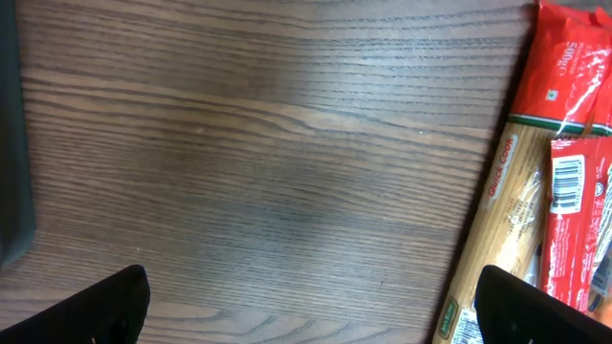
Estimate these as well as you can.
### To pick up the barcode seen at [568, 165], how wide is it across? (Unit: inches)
approximately 0.7 in

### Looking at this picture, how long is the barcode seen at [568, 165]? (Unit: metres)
approximately 0.033 m

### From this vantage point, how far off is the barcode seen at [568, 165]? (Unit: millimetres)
approximately 167 mm

